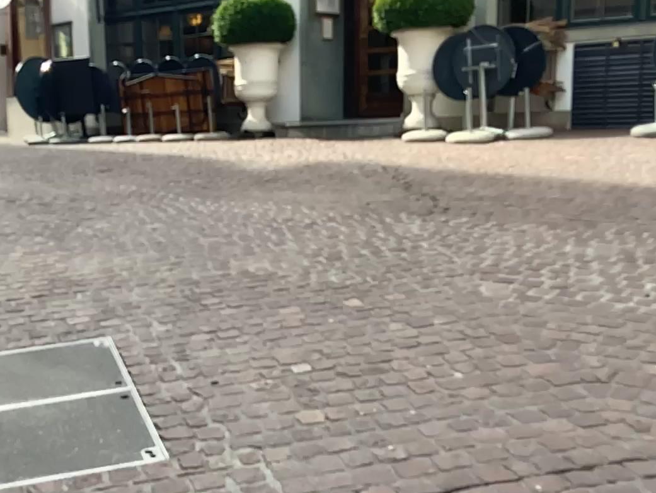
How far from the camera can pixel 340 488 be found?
277cm

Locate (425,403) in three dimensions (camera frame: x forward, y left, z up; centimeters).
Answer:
(337, -32, -52)

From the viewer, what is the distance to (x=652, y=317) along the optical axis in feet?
13.6

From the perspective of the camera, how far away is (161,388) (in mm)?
3566

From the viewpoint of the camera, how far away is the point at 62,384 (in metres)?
3.64

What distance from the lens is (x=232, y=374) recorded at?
3.69m

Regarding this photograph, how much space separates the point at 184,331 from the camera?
4.24 m

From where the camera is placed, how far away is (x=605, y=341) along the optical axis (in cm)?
390

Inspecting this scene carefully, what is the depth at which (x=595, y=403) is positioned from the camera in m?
3.33

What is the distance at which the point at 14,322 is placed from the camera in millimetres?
4420
